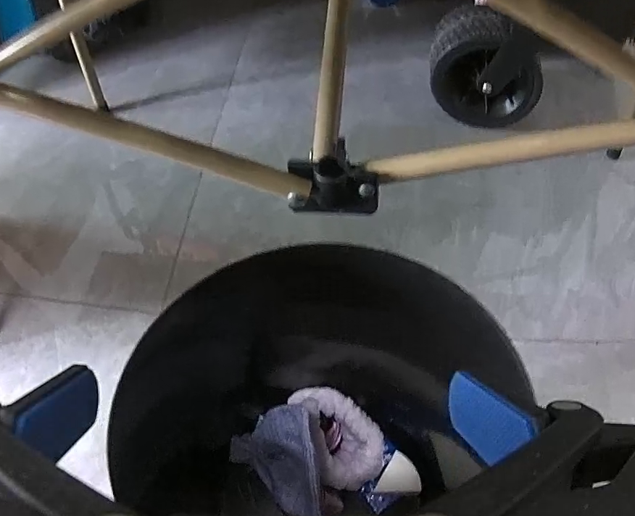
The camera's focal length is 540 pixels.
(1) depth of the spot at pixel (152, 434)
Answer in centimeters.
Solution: 31.1
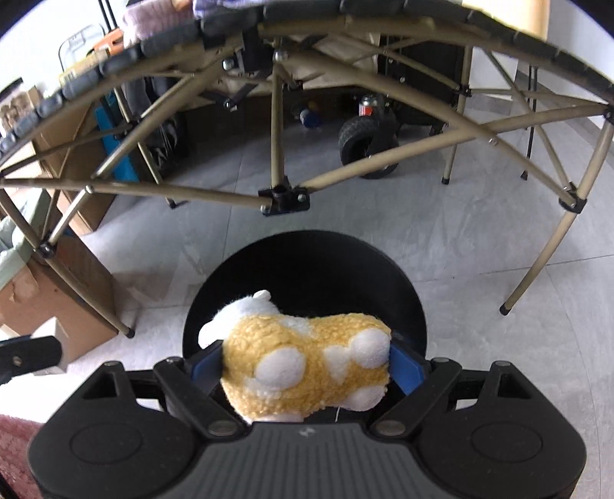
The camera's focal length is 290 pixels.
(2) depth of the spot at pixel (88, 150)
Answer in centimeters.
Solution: 67.4
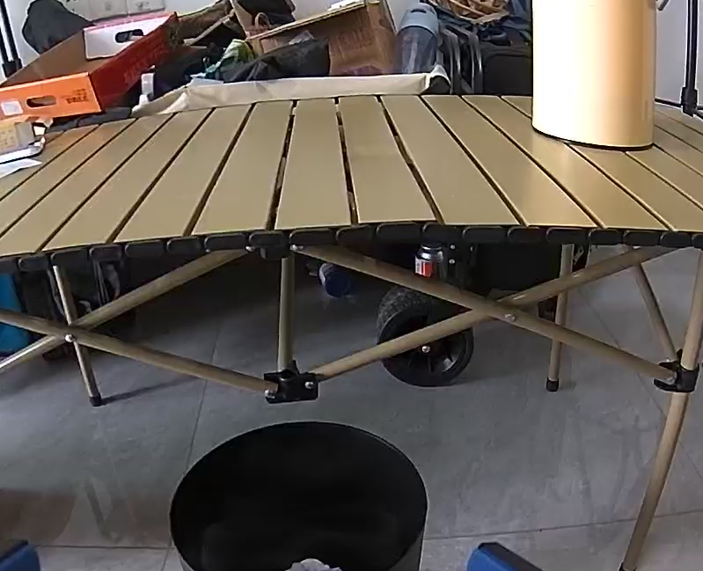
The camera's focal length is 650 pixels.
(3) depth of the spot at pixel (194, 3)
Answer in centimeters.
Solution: 140.5
